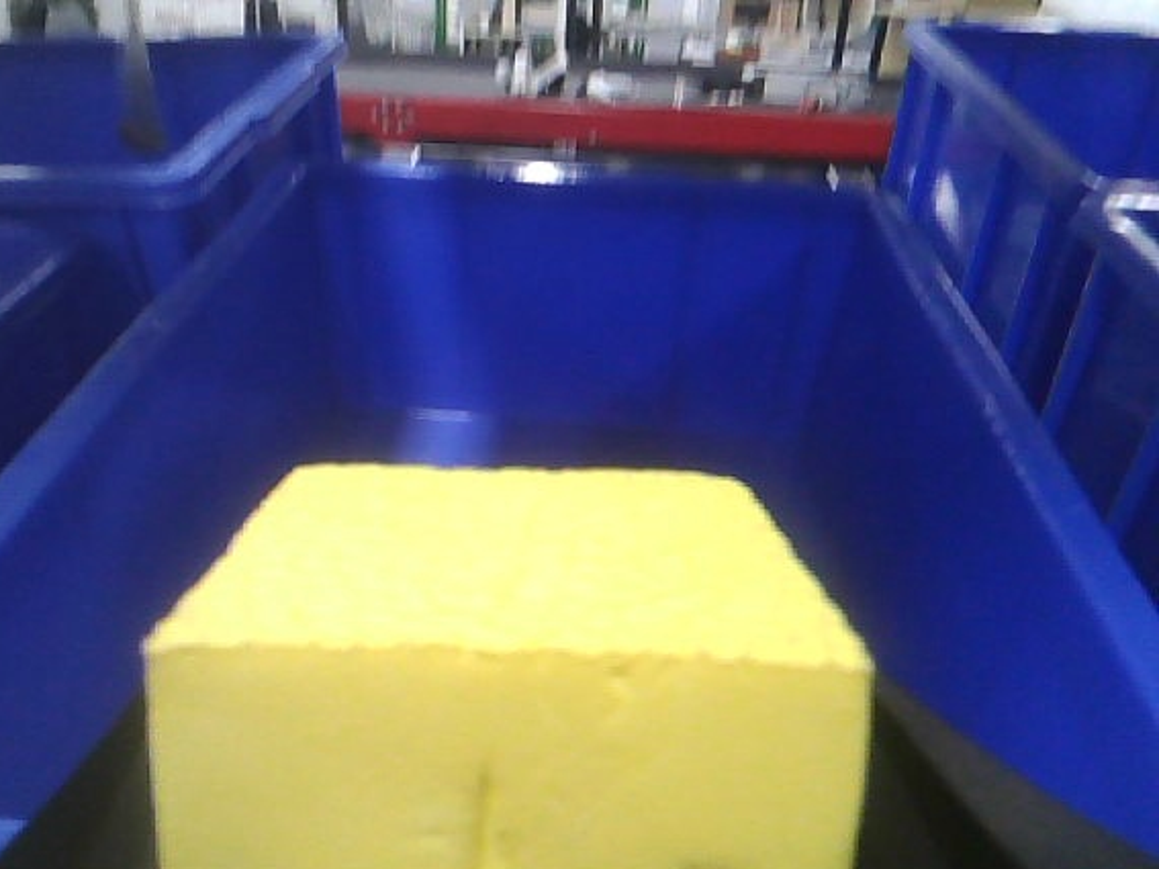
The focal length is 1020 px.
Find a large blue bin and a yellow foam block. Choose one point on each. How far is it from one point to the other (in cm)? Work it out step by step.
Large blue bin: at (375, 315), depth ≈ 65.0 cm
Yellow foam block: at (493, 724), depth ≈ 7.2 cm
Offset across the image ≈ 13.6 cm
Depth offset = 65.0 - 7.2 = 57.8 cm
Total distance = sqrt(offset across the image^2 + depth offset^2) = sqrt(13.6^2 + 57.8^2) = 59.4 cm
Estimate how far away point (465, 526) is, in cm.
9.2
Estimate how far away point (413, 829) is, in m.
0.074
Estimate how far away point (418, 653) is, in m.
0.071
